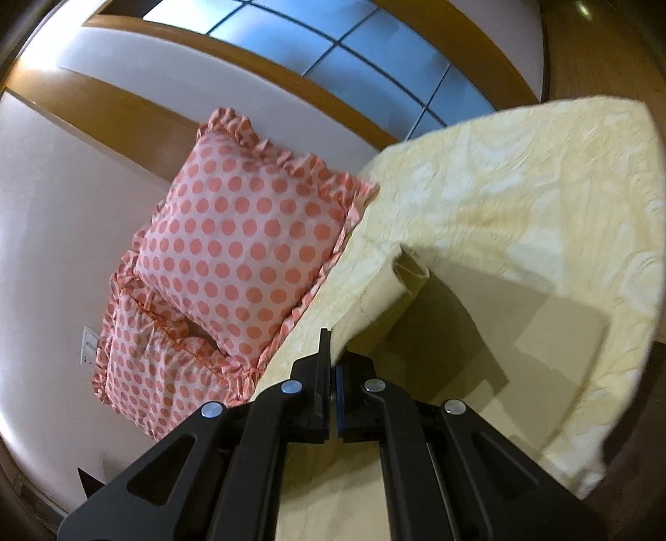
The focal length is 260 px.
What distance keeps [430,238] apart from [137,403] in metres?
0.779

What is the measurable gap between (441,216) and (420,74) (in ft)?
3.890

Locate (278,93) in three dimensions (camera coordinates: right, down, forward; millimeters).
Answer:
(-138, -456, 529)

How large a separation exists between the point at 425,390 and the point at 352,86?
3.606 ft

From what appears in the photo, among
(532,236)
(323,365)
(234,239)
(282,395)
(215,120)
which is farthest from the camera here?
(215,120)

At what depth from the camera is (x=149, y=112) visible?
1.446 feet

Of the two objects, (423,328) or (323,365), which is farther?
(423,328)

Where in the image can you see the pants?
[375, 304]

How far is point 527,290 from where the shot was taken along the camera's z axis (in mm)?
111

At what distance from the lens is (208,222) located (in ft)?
1.351

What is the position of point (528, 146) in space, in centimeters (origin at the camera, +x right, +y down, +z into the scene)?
(15.7, -10.1, 14.1)

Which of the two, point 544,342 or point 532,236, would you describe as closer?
point 544,342

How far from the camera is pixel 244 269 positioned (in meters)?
0.411

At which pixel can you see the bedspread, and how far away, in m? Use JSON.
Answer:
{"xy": [520, 187], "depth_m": 0.140}

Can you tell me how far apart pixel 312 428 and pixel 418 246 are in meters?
0.196

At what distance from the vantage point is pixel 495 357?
0.111 metres

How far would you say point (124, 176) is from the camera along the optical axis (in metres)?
0.468

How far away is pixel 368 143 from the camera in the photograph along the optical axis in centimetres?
61.4

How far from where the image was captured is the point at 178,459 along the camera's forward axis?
4.8 cm
